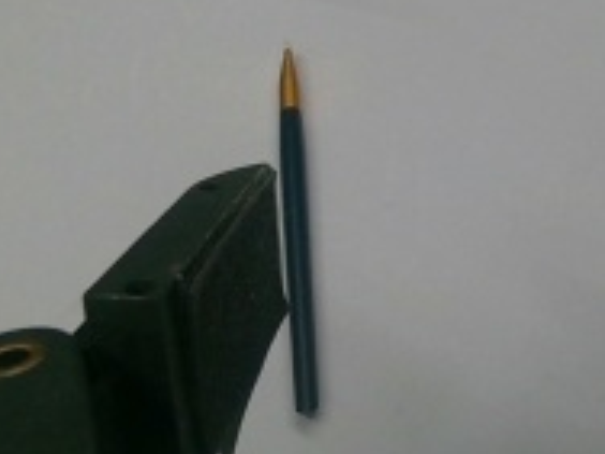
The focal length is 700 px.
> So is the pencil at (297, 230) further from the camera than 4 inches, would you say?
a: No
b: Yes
b
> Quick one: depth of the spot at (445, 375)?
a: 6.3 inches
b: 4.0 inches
a
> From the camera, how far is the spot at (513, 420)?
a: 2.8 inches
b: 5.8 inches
b
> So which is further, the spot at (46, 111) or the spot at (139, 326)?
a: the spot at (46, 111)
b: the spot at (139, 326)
a
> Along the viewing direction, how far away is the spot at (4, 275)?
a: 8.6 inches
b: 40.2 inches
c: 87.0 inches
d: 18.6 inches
a
